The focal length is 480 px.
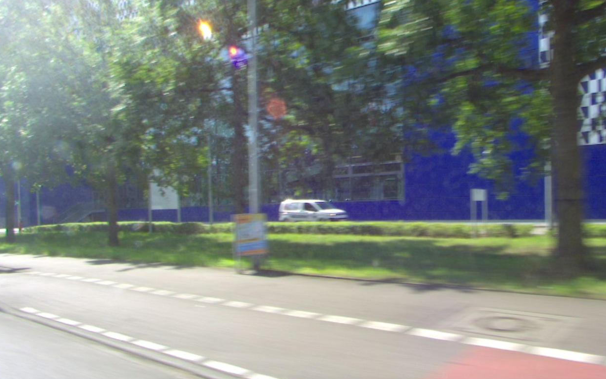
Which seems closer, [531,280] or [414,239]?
[531,280]

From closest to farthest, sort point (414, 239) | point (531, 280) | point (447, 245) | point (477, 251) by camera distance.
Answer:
point (531, 280) < point (477, 251) < point (447, 245) < point (414, 239)

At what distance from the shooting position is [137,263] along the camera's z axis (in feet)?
45.1

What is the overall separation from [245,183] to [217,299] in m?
8.99

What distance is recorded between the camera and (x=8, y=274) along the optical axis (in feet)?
41.7

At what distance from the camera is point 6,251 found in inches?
795

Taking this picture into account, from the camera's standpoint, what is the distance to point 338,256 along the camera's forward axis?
14799 millimetres

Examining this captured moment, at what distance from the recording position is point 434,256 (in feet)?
47.3

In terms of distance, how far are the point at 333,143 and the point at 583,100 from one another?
8887 mm

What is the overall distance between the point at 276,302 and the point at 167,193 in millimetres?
26105

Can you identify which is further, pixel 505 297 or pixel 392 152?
pixel 392 152

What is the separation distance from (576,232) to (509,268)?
88.8 inches

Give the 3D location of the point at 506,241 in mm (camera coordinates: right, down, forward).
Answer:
(7566, 1848, 17094)

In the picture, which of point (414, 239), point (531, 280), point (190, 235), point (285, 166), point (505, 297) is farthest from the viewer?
point (190, 235)

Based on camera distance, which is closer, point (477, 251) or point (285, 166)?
point (477, 251)

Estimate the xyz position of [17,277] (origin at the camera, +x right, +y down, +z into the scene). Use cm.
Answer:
(-660, 199, 1203)

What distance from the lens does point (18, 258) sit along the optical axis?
16.8 m

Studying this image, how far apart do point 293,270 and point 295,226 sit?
15.1 m

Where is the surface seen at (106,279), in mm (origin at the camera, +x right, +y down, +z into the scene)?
(-4201, 1897, 10938)

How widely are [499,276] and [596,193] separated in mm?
24316

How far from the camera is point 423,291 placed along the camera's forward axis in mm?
7684

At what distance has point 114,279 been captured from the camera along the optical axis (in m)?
10.9

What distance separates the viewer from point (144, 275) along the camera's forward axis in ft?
37.4
